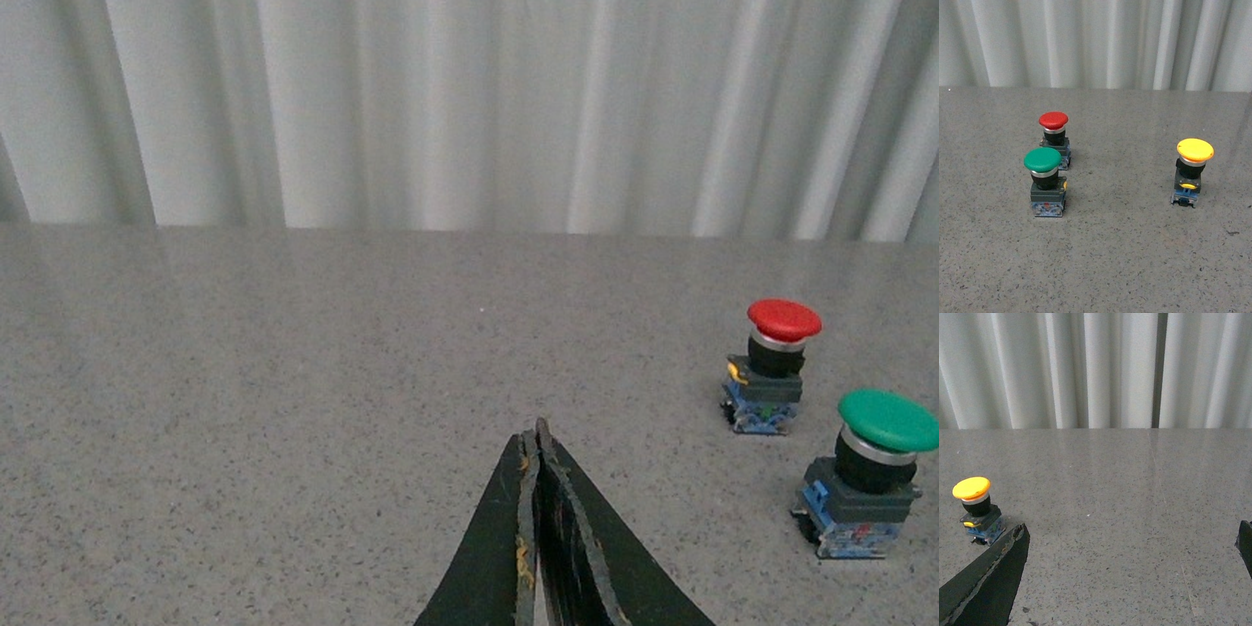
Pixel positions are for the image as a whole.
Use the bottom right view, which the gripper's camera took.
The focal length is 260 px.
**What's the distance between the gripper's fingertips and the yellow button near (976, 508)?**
approximately 243 mm

